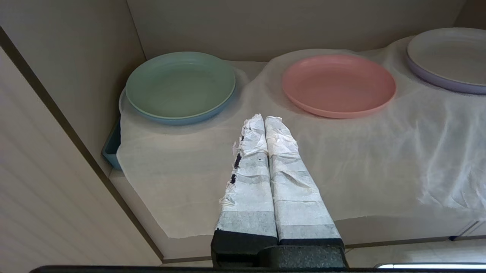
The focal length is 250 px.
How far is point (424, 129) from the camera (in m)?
0.412
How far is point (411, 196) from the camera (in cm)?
46.0
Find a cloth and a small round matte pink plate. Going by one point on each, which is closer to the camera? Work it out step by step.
Cloth: at (395, 161), depth ≈ 42.0 cm
Small round matte pink plate: at (338, 85), depth ≈ 46.9 cm
Comparison: 42.0 < 46.9
Closer: cloth
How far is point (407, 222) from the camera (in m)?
0.605
